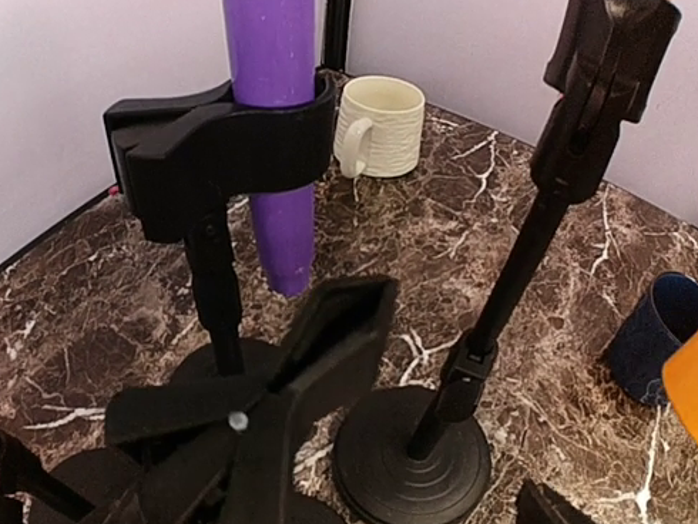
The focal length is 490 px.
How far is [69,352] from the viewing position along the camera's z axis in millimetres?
352

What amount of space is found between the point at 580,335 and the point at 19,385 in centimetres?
48.8

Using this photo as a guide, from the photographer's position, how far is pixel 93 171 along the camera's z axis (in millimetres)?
495

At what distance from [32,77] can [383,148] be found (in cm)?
37.1

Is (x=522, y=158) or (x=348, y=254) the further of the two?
(x=522, y=158)

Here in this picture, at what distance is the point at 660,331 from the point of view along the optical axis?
1.052 ft

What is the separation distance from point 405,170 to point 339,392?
46.2 centimetres

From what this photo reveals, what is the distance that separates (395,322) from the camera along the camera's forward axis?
1.336 feet

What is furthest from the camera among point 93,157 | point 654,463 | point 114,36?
point 93,157

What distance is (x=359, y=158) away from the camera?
0.527 meters

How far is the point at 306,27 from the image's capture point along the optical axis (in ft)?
0.539

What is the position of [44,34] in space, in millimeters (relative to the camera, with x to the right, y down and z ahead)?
(-283, -216, 363)

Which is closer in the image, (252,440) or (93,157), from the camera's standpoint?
(252,440)

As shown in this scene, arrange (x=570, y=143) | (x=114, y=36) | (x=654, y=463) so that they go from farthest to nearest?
(x=114, y=36) > (x=654, y=463) > (x=570, y=143)

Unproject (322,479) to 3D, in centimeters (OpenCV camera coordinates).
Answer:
(-1.6, 14.7, 30.8)

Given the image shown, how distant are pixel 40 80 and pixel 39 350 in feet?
0.842

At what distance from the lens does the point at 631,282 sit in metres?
0.467

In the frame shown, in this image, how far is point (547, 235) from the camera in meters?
0.161

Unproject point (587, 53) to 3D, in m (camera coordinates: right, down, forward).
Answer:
(0.072, -0.062, 0.125)

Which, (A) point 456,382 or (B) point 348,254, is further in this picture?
(B) point 348,254

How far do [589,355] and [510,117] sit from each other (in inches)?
17.21

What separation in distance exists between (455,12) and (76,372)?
2.205 feet

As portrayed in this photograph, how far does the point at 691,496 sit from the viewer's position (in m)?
0.301
